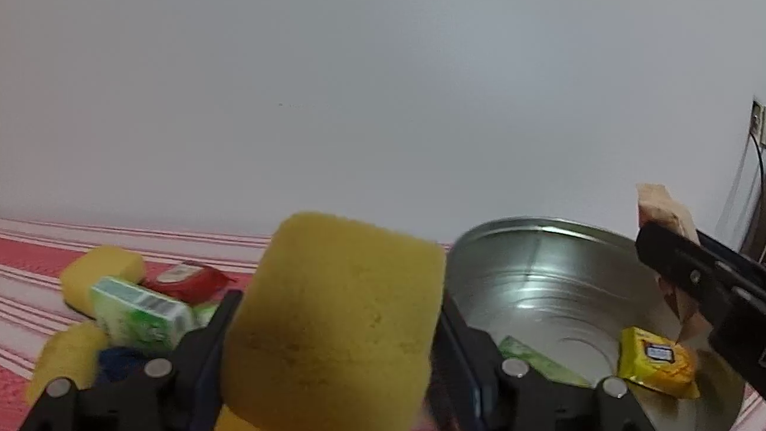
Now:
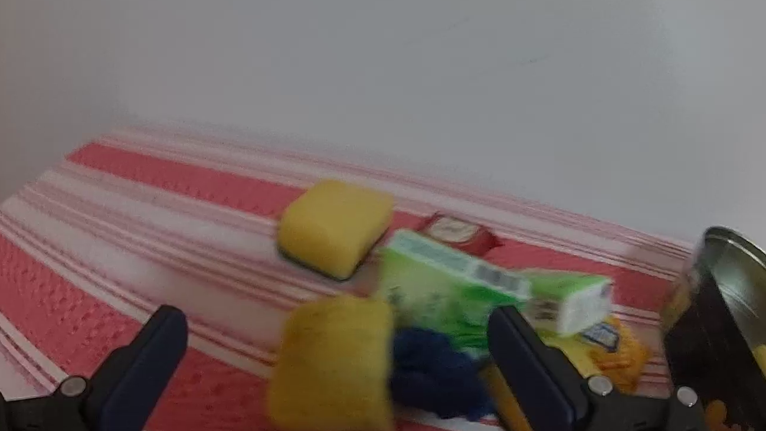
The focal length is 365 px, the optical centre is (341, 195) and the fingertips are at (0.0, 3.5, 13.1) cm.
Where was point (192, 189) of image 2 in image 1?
[26, 264]
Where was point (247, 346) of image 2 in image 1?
[24, 361]
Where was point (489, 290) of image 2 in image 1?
[145, 313]
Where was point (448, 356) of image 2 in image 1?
[123, 362]
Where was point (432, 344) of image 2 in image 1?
[116, 354]
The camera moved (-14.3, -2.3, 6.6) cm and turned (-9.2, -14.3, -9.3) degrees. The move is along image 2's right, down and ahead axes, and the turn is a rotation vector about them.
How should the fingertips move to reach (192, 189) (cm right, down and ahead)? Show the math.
Match in image 1: (26, 264)
Lens distortion: too large to triangulate
Depth ≈ 31.3 cm
Right of the camera ≈ -13.6 cm
Down from the camera ≈ -0.5 cm
Offset = (right, down, depth) - fingertips = (-13.6, -0.5, 31.3) - (0.0, 3.5, 13.1) = (-13.6, -4.0, 18.2) cm
Would the fingertips close on that exact spot? no
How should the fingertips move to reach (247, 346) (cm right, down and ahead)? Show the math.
Match in image 1: (24, 361)
Lens distortion: too large to triangulate
Depth ≈ 18.9 cm
Right of the camera ≈ -5.3 cm
Down from the camera ≈ 8.6 cm
Offset = (right, down, depth) - fingertips = (-5.3, 8.6, 18.9) - (0.0, 3.5, 13.1) = (-5.3, 5.1, 5.8) cm
Would the fingertips close on that exact spot? no
